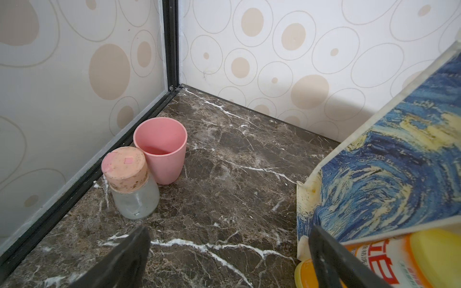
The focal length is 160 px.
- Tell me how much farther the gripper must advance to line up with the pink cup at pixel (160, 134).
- Something like 20.1 cm.
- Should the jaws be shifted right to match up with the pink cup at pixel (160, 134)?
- No.
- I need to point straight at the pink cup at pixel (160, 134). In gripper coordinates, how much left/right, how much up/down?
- Go 12.0 cm left and 2.8 cm down.
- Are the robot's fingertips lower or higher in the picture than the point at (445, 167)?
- The robot's fingertips are lower in the picture.
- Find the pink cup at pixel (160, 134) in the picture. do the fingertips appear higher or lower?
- In the picture, the fingertips appear lower than the pink cup at pixel (160, 134).
